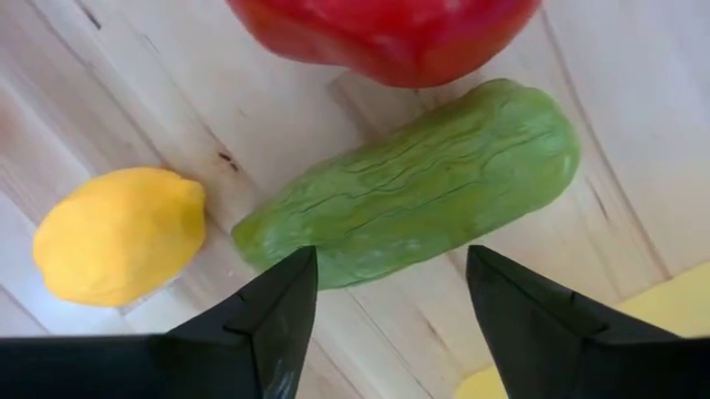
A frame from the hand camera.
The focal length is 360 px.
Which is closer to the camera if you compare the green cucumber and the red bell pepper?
the red bell pepper
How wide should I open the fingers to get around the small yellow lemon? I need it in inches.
1.8in
